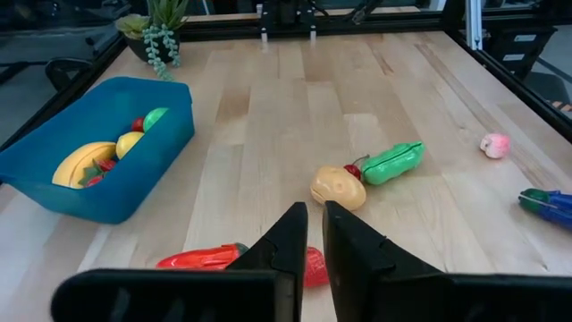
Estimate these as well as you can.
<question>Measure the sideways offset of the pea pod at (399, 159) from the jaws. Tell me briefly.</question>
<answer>Estimate: 11.1 centimeters right.</answer>
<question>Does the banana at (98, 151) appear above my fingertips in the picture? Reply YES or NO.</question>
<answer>YES.</answer>
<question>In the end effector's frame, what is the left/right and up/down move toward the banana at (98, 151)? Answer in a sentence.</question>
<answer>Aligning the claw with the banana at (98, 151) in the gripper's frame takes 23.6 centimeters left and 4.7 centimeters down.</answer>
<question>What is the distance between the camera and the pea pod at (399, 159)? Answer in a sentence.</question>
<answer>The pea pod at (399, 159) sits about 31.6 centimeters away.</answer>
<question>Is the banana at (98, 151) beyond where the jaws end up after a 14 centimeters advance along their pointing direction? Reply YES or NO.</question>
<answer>YES</answer>
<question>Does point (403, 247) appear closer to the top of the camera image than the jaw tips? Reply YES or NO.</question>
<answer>NO.</answer>
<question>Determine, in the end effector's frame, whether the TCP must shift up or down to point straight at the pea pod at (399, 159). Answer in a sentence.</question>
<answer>In the end effector's frame, the vertical direction toward the pea pod at (399, 159) is down.</answer>
